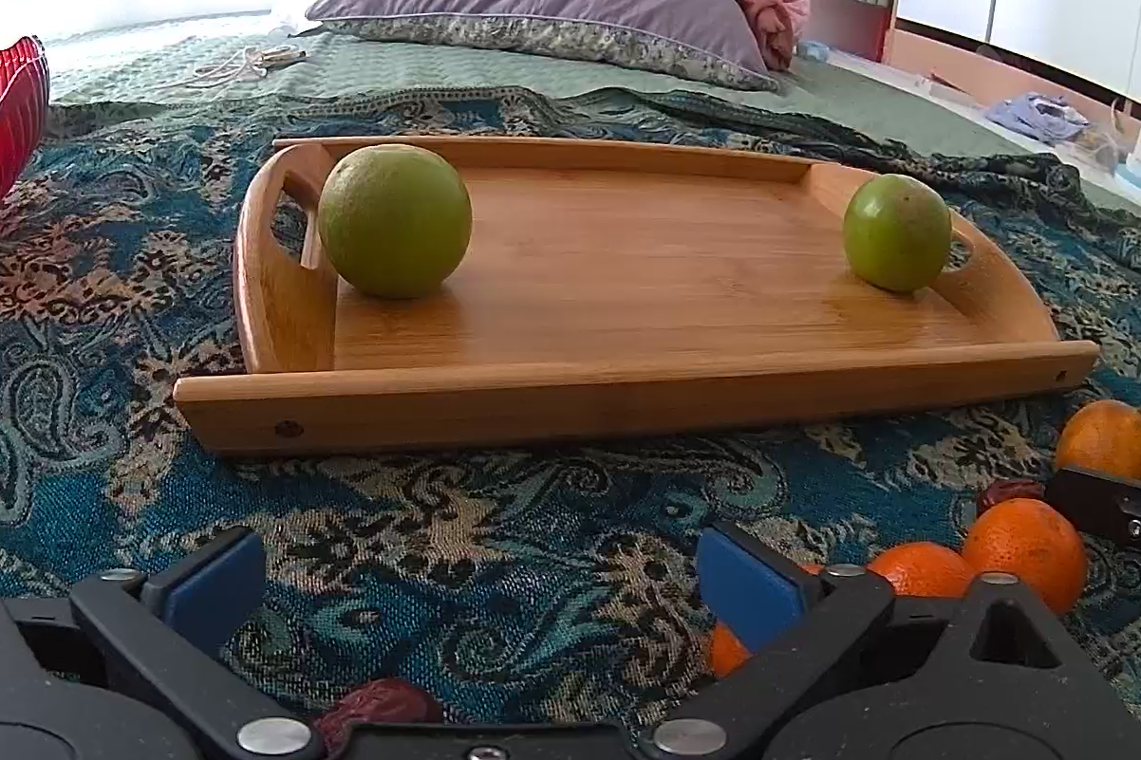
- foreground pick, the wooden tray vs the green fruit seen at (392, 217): green fruit
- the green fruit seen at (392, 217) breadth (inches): 2
